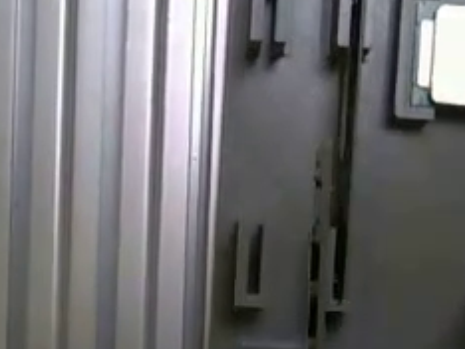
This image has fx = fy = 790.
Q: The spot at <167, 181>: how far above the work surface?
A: Approximately 0.0 in
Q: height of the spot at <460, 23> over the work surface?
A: Approximately 0.9 in
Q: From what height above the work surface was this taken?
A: Approximately 14.0 in
